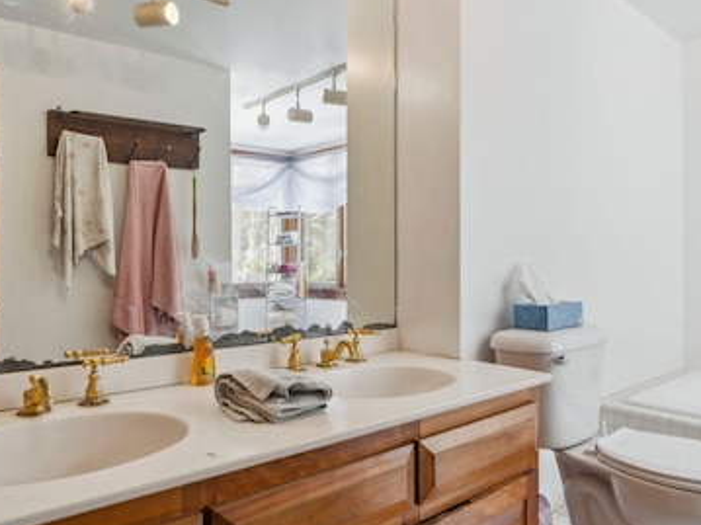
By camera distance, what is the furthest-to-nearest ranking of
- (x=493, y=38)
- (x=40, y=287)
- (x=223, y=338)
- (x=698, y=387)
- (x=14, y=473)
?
(x=698, y=387) → (x=493, y=38) → (x=223, y=338) → (x=40, y=287) → (x=14, y=473)

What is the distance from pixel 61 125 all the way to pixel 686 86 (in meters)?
3.26

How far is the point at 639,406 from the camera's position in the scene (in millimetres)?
2446

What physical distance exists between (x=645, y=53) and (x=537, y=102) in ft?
3.78

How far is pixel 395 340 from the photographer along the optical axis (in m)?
2.03

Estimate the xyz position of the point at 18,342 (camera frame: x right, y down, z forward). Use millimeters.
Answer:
(-734, 177, 1278)

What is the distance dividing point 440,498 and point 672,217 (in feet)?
8.39

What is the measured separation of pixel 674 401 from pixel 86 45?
262 centimetres

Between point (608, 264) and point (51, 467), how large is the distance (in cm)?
232

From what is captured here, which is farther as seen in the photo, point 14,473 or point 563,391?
point 563,391

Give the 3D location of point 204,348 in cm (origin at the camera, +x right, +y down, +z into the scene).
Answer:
(-37, 22, 147)

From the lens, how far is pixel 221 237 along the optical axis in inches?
64.6

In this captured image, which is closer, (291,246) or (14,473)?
(14,473)

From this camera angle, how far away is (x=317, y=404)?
1.20 m

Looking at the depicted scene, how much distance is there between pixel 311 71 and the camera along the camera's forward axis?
1974 millimetres

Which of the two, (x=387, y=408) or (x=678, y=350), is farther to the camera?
(x=678, y=350)

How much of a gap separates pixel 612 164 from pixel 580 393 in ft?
4.03

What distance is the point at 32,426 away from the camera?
113 centimetres

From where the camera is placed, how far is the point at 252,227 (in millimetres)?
1728

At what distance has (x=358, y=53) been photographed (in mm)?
2052

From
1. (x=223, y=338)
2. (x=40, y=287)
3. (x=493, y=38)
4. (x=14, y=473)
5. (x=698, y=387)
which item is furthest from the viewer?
(x=698, y=387)

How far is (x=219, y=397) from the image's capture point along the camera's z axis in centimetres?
126

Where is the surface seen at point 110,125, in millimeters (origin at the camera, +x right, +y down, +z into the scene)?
(-596, -339, 1432)
